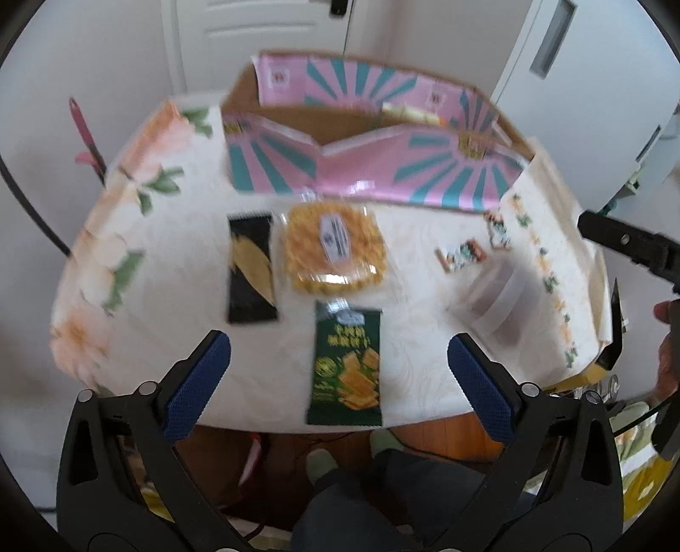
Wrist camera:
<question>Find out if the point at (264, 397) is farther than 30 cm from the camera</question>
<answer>no</answer>
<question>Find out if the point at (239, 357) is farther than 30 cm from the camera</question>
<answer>no</answer>
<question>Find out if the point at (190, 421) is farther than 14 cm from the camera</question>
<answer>no</answer>
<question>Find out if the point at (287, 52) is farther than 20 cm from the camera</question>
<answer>yes</answer>
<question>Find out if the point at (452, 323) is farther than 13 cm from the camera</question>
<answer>yes</answer>
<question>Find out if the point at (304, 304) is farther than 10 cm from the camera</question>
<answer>yes</answer>
